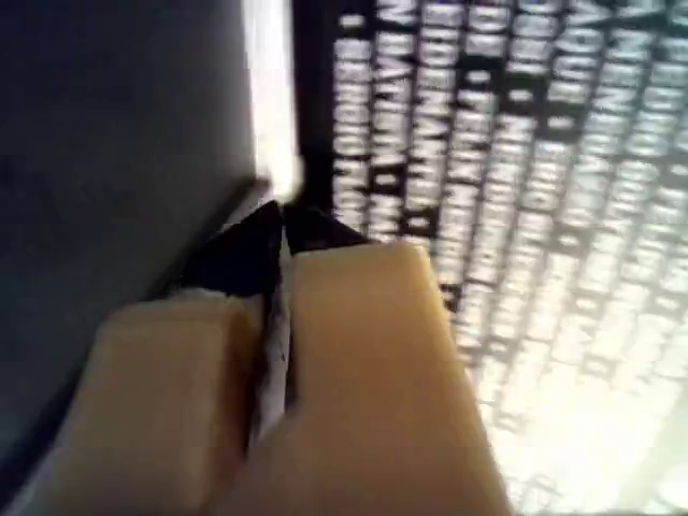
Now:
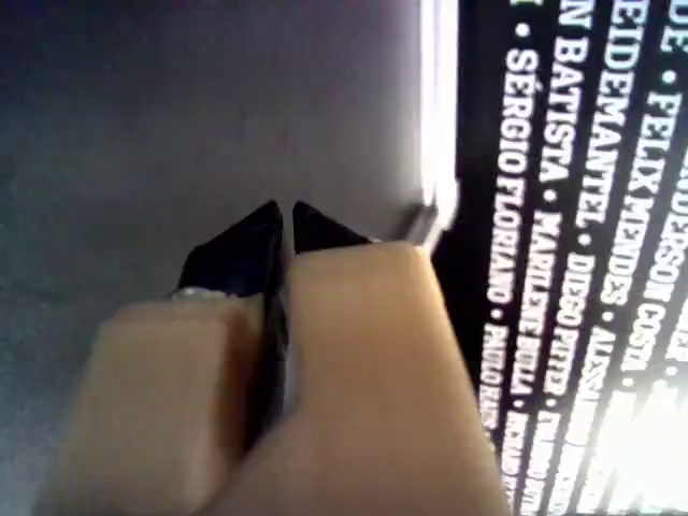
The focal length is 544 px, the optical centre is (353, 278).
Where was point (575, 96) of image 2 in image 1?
[402, 86]
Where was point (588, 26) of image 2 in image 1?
[406, 23]
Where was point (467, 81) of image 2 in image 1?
[303, 65]
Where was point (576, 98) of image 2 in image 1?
[403, 88]
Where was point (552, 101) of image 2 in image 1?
[379, 90]
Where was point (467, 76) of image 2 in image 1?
[303, 61]
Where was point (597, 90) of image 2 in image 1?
[418, 83]
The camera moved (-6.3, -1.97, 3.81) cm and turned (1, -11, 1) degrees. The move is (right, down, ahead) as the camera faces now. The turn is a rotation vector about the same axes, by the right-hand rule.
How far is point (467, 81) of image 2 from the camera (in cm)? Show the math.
Match in image 1: (303, 65)
Lens distortion: small
Corrected for the turn = (303, 65) rotated by (-1, 11, -1) degrees = (404, 76)
Disparity in x = 404 - 467 = -63 px
Pixels from centre = 404 - 353 = 51 px
Depth = (focal length * move right - pixels from centre * move ahead) / disparity = (544 * (-6.3) - 51 * 3.81) / (-63) = (-3427.2 - 194.31) / (-63) = -3621.51 / (-63) = 57.5 cm
